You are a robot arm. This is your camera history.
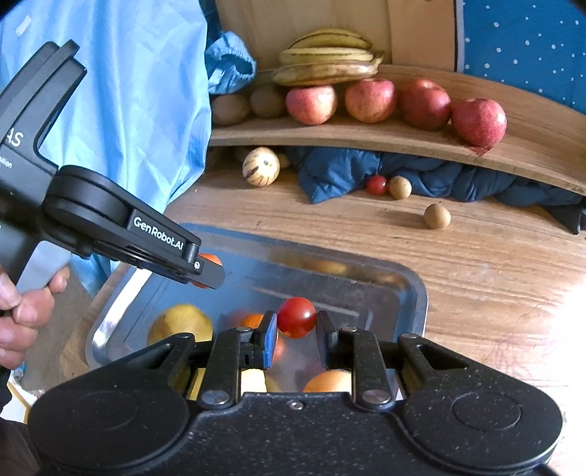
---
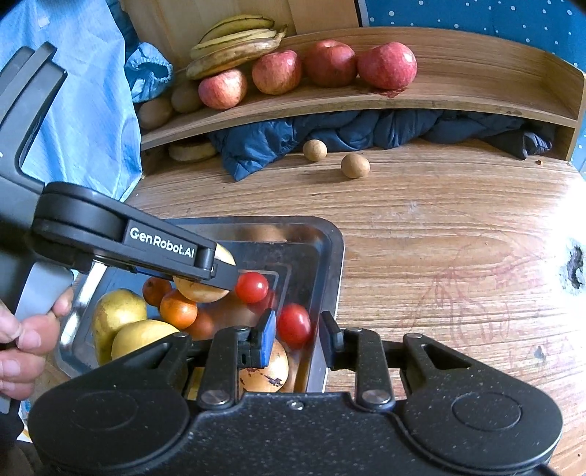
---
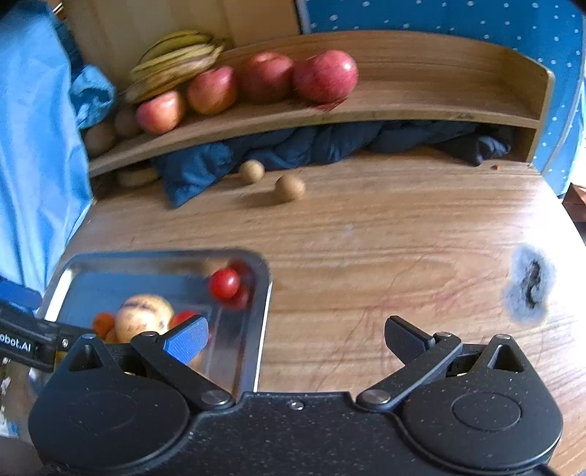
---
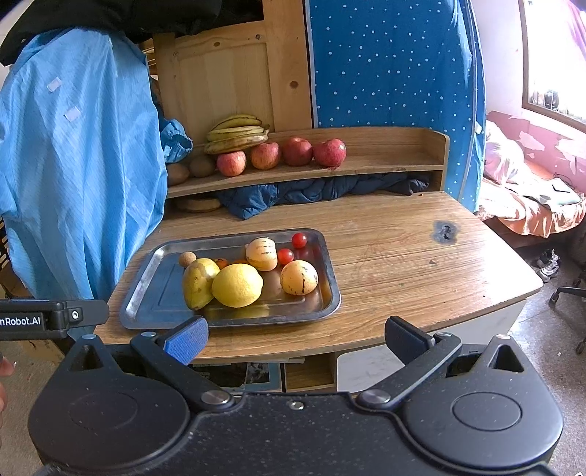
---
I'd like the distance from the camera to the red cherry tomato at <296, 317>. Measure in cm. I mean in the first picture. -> 13.2
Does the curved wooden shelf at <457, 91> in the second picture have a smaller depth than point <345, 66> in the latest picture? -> Yes
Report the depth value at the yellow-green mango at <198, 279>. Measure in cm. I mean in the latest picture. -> 32.9
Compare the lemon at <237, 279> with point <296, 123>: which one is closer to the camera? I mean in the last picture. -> lemon at <237, 279>
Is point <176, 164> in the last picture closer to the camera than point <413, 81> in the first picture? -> No
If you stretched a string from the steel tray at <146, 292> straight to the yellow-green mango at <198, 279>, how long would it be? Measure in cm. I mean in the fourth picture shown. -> 11.9
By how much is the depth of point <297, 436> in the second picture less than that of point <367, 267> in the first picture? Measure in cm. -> 19.2
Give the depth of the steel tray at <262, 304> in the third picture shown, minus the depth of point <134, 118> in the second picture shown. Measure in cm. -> -11.9
